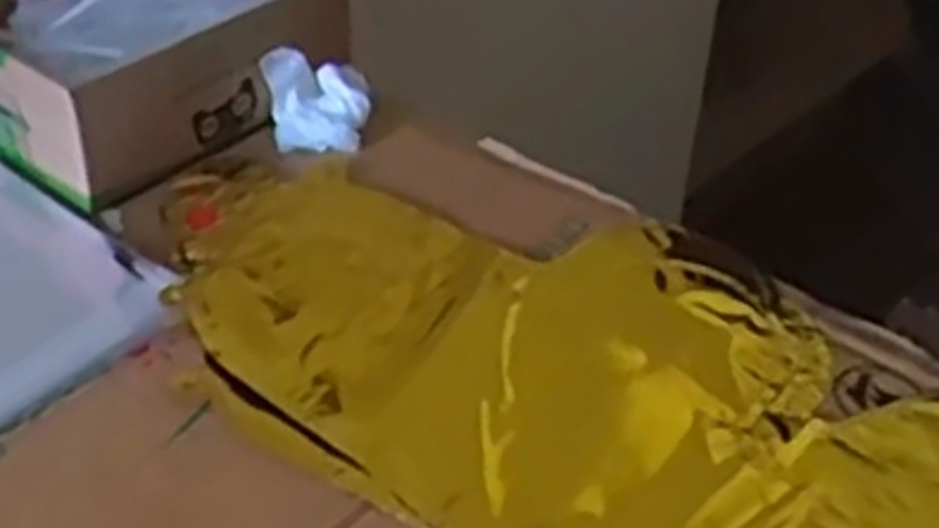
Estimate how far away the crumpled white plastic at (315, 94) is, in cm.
70.6
